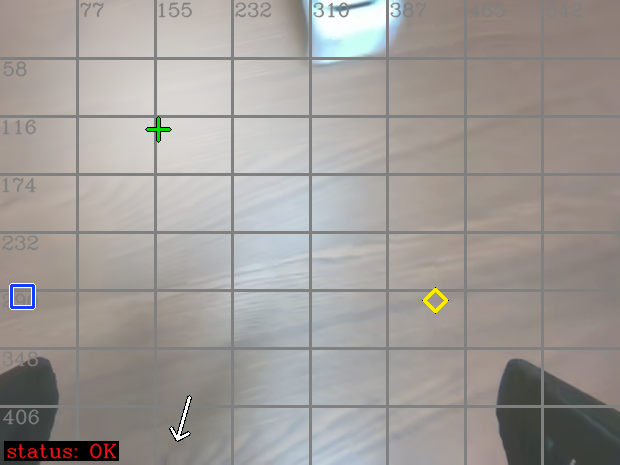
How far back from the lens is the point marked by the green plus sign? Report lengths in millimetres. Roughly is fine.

449mm

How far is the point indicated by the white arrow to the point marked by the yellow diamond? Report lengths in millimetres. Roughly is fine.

311mm

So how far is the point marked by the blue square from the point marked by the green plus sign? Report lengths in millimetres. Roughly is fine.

223mm

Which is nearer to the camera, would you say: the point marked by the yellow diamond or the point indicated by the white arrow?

the point indicated by the white arrow

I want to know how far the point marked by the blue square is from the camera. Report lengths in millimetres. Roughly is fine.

399mm

